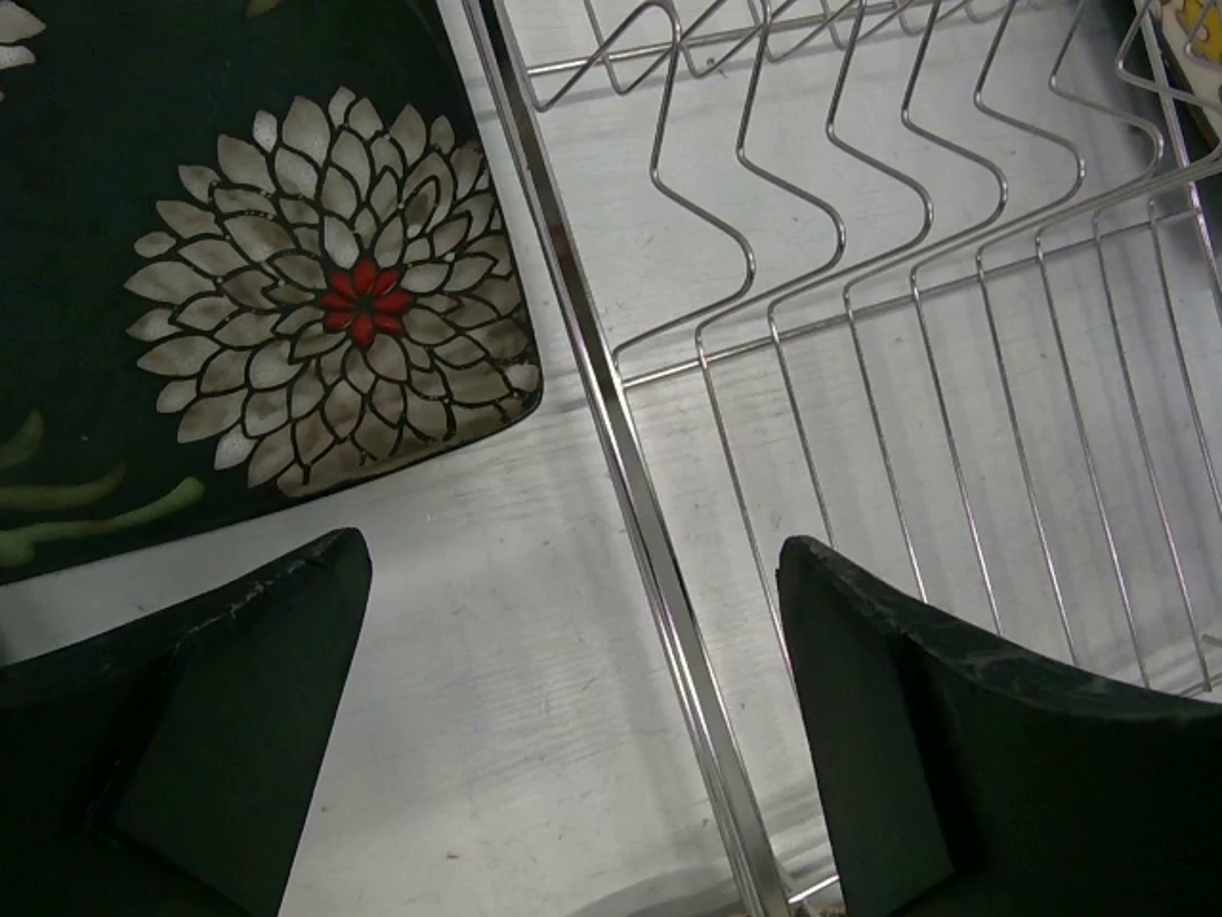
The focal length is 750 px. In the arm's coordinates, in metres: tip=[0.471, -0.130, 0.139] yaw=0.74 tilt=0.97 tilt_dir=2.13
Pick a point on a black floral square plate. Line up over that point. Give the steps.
Black floral square plate: pixel (260, 291)
Spot straight below the gripper: (493, 533)
Offset right in the image ≈ -0.079 m
Offset up in the image ≈ 0.080 m
Image right, in the arm's axes = (cos(yaw), sin(yaw)) = (cos(0.74), sin(0.74)) = (0.738, 0.674)
Image up, in the arm's axes = (-sin(yaw), cos(yaw)) = (-0.674, 0.738)
Move = offset right × image right + offset up × image up = -0.079 × (0.738, 0.674) + 0.080 × (-0.674, 0.738) = (-0.112, 0.006) m
New position = tip + move = (0.471, -0.130) + (-0.112, 0.006) = (0.359, -0.124) m
Length of the move = √((-0.112)² + 0.006²) = 0.112 m
Lined up already (within 0.02 m)? 0.112 ≥ 0.02, so no
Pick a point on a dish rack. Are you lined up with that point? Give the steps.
Dish rack: pixel (881, 253)
Spot straight below the gripper: (493, 533)
Offset right in the image ≈ 0.158 m
Offset up in the image ≈ 0.115 m
Image right, in the arm's axes = (cos(yaw), sin(yaw)) = (cos(0.74), sin(0.74)) = (0.738, 0.674)
Image up, in the arm's axes = (-sin(yaw), cos(yaw)) = (-0.674, 0.738)
Move = offset right × image right + offset up × image up = 0.158 × (0.738, 0.674) + 0.115 × (-0.674, 0.738) = (0.039, 0.191) m
New position = tip + move = (0.471, -0.130) + (0.039, 0.191) = (0.510, 0.061) m
Length of the move = √(0.039² + 0.191²) = 0.195 m
Lined up (within 0.02 m)? 0.195 ≥ 0.02, so no
